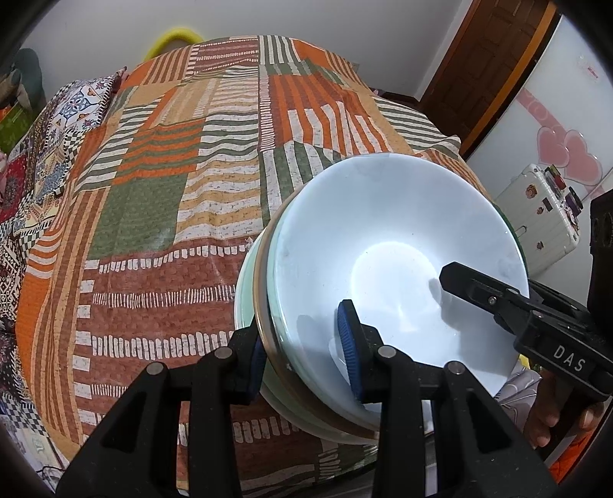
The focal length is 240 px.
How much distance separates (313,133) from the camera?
24.8 centimetres

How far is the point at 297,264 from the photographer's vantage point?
10.2 centimetres

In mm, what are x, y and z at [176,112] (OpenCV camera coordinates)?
(-207, -214, 286)

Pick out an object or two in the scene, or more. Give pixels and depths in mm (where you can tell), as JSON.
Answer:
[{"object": "white bowl", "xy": [387, 245], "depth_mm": 149}, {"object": "pale green plate", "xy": [245, 276]}, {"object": "patterned pillow", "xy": [84, 100]}, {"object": "brown-rimmed dish", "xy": [264, 307], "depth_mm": 89}, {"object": "white suitcase", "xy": [536, 215]}, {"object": "wooden door", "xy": [487, 65]}]

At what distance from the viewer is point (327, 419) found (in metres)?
0.075

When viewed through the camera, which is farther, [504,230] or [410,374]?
[504,230]

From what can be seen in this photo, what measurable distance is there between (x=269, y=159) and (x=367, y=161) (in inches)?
5.24

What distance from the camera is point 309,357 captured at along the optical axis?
79 millimetres

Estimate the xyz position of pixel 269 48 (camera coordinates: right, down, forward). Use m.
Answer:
(-0.105, -0.553, 0.476)

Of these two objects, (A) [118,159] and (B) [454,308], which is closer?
(B) [454,308]

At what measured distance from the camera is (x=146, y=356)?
13.3cm

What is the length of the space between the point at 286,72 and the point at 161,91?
296 mm

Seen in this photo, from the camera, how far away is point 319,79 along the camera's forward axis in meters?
0.371

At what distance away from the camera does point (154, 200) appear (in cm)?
20.2

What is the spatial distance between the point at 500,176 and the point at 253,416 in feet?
4.867

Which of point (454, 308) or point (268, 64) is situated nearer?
point (454, 308)

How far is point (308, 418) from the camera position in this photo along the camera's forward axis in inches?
4.21

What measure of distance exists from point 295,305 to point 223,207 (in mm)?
141
